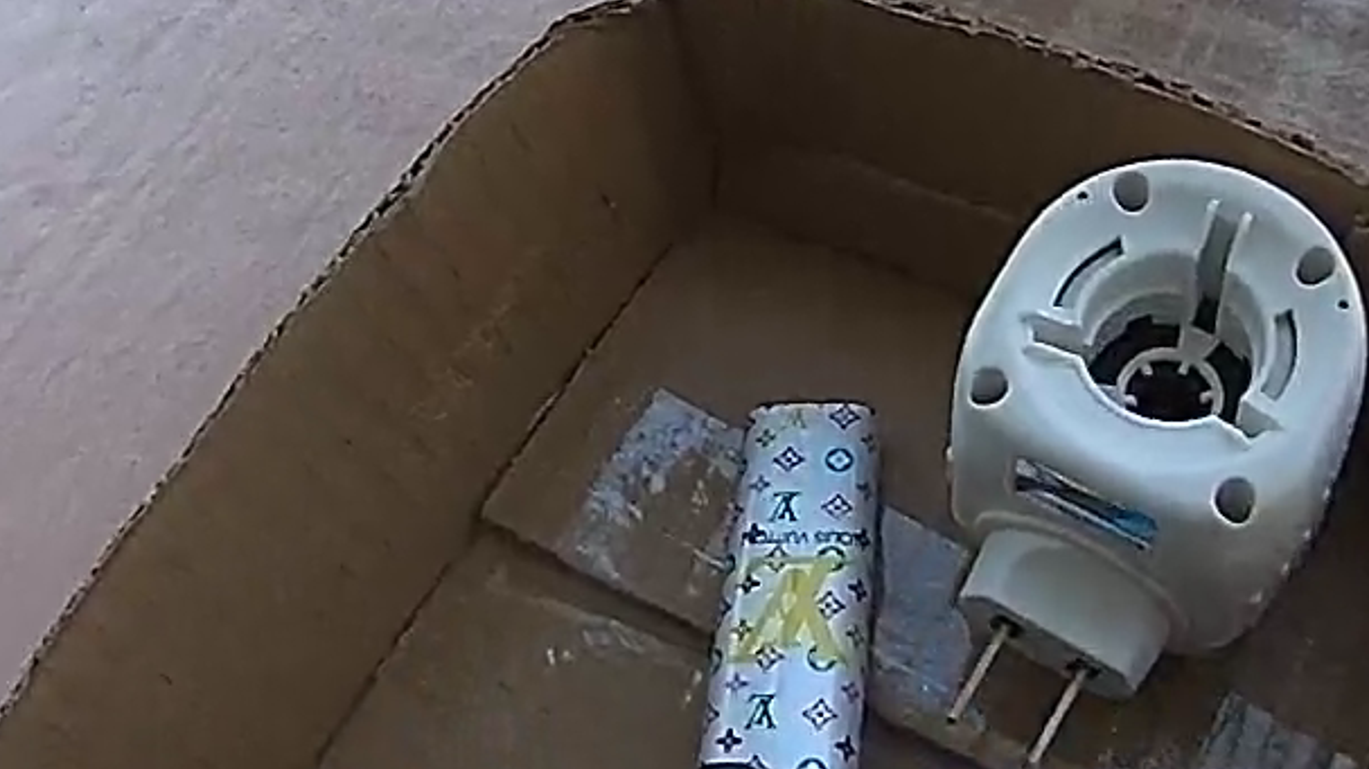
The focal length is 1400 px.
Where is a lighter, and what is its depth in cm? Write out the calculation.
Position in the image: (795, 630)
Opposite edges: (713, 641), (870, 656)
Size in pixels = sqrt((870 - 713)**2 + (656 - 641)**2) = 158 px
Physical size ~ 2.3 cm
Depth = focal length * physical size / size in pixels = 1400 * 2.3 / 158 = 20.4 cm
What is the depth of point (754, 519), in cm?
21.6
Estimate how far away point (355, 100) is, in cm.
31.0
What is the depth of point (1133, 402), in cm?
18.4
